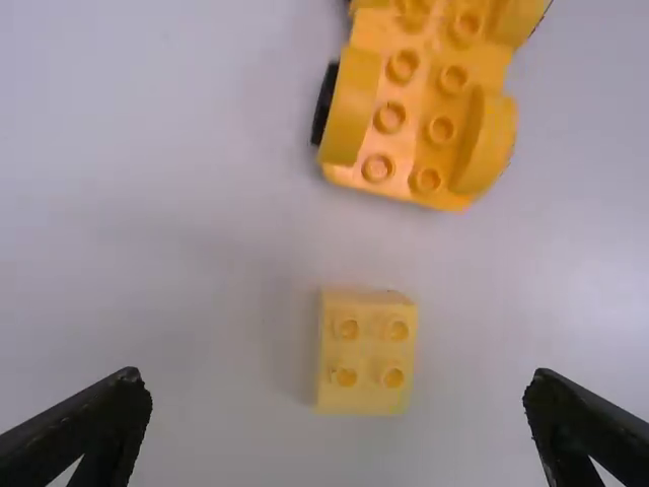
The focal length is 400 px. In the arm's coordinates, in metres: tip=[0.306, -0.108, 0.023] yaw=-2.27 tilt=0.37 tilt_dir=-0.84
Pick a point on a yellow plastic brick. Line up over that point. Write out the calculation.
Yellow plastic brick: at (368, 327)
Going straight down, the gripper lands at: (328, 342)
Error right in the picture ≈ 0.013 m
Error up in the picture ≈ 0.005 m
Picture right, in the arm's axes = (cos(yaw), sin(yaw)) = (cos(-2.27), sin(-2.27)) = (-0.644, -0.765)
Picture up, in the arm's axes = (-sin(yaw), cos(yaw)) = (0.765, -0.644)
Move = error right * picture right + error up * picture up = 0.013 * (-0.644, -0.765) + 0.005 * (0.765, -0.644) = (-0.005, -0.013) m
Target = tip + move = (0.306, -0.108) + (-0.005, -0.013) = (0.301, -0.121) m
Length of the move = sqrt((-0.005)^2 + (-0.013)^2) = 0.014 m
Already lined up (within 0.02 m)? 0.014 < 0.02, so yes
